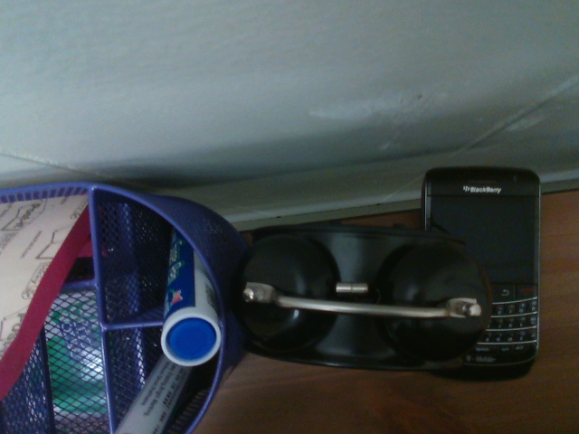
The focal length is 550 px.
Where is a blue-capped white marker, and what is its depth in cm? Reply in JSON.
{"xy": [192, 332], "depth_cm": 16.0}
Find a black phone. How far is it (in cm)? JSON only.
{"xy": [487, 207], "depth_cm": 27.3}
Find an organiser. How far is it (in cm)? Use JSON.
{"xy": [121, 316], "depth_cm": 20.8}
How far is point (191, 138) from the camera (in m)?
0.181
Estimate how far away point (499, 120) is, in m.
0.226
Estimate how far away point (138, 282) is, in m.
0.229
